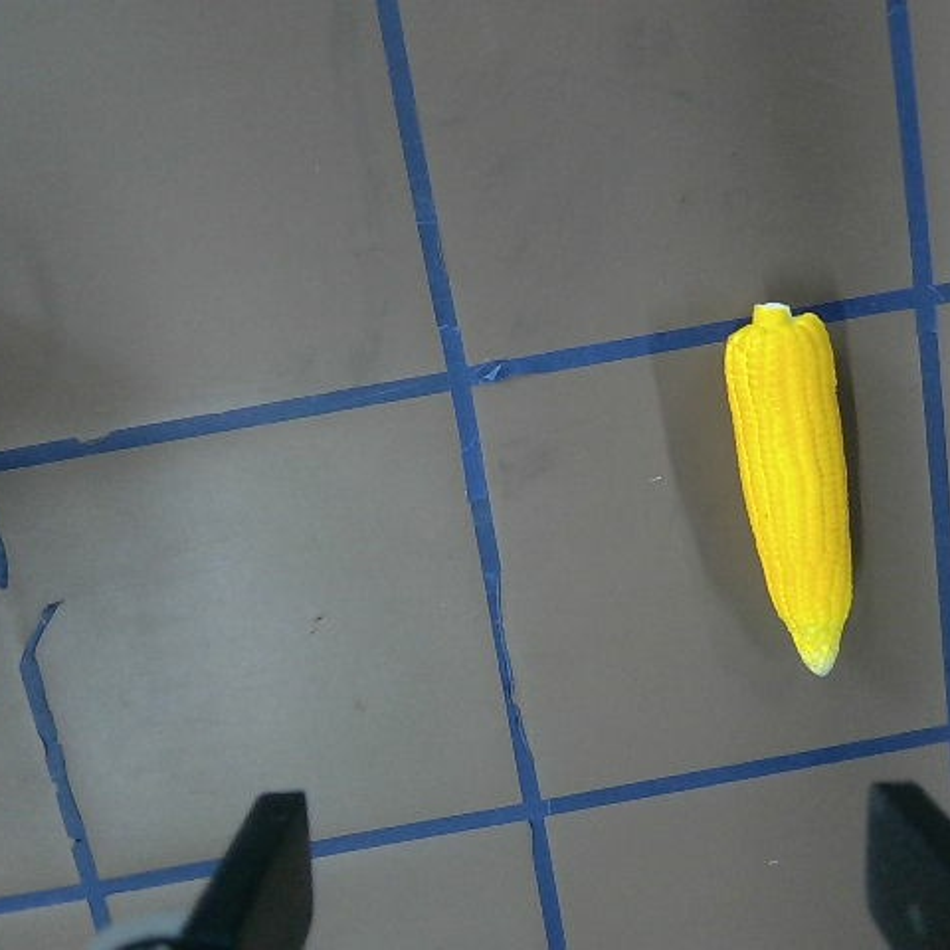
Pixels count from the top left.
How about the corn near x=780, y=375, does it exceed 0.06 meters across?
No.
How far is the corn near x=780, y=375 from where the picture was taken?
42.3 centimeters.
